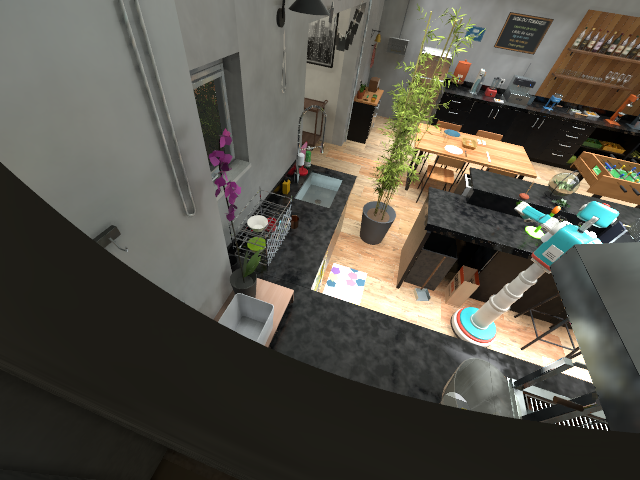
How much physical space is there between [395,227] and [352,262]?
93.0 centimetres

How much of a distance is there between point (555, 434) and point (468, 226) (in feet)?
8.752

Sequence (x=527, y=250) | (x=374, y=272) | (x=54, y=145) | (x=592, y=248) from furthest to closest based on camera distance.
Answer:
(x=374, y=272) → (x=527, y=250) → (x=592, y=248) → (x=54, y=145)

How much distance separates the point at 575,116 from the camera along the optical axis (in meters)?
4.922

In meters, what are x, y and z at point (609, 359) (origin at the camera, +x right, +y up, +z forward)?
(0.792, -0.327, 0.742)

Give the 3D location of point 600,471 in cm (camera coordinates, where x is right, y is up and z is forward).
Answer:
(1.6, -1.3, 1.6)

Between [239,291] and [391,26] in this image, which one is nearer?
[239,291]

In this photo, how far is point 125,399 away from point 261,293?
1.517 meters

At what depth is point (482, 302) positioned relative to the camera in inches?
117.27

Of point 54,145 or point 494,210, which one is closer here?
point 54,145

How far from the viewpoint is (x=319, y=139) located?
4.960m

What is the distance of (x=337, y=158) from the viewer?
4798mm

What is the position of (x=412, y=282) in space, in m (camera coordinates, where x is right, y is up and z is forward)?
(1.031, -0.474, 3.023)

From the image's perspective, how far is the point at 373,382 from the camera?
1420 mm

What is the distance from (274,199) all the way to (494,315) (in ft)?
7.128

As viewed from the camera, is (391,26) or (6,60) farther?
(391,26)

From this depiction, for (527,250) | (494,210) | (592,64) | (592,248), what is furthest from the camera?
(592,64)

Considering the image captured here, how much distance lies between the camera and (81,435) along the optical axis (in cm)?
108.5

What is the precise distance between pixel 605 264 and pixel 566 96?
6314 millimetres

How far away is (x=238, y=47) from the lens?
131.9cm

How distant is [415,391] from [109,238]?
4.880ft

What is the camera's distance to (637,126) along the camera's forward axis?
15.604ft

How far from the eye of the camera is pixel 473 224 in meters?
2.380
